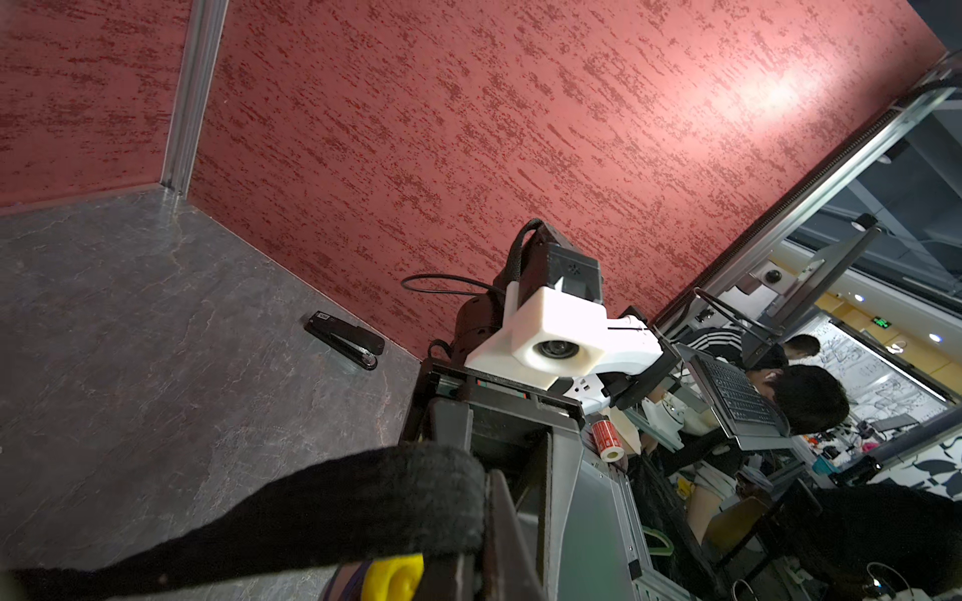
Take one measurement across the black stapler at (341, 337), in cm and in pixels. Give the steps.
True size ≈ 14.5 cm
Edges: (307, 320), (377, 355)
Size in pixels = sqrt((377 - 307)^2 + (355 - 320)^2) = 78 px
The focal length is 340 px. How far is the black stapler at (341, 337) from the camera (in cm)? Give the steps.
Distance = focal length * true size / size in pixels = 340 * 14.5 / 78 = 63.2 cm
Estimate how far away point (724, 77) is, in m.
0.544
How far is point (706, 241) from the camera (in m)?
0.652
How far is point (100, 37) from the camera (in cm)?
49.0
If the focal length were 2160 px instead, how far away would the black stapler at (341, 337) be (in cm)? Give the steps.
Distance = focal length * true size / size in pixels = 2160 * 14.5 / 78 = 401.5 cm
